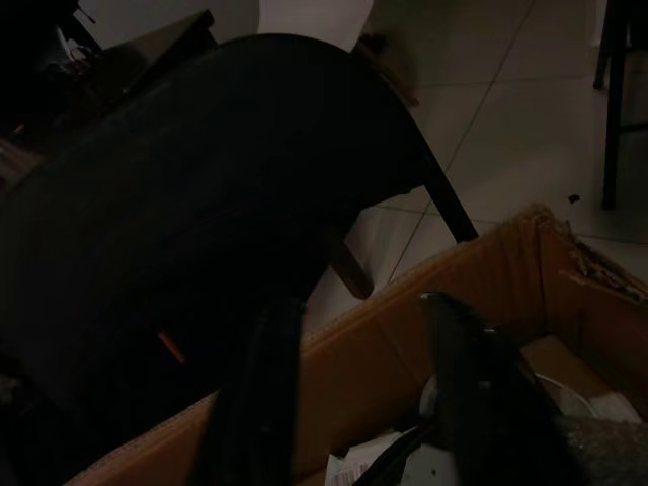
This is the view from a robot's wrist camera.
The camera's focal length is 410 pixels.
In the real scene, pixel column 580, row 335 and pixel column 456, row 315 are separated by 274 millimetres, point to point.
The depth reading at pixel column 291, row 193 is 361 millimetres.
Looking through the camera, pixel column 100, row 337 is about 359 millimetres away.
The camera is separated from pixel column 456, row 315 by 93 millimetres.
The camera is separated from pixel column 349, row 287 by 1042 millimetres.
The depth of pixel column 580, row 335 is 309 millimetres.
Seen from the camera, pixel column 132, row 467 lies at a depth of 280 millimetres.
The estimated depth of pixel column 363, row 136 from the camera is 371 millimetres.
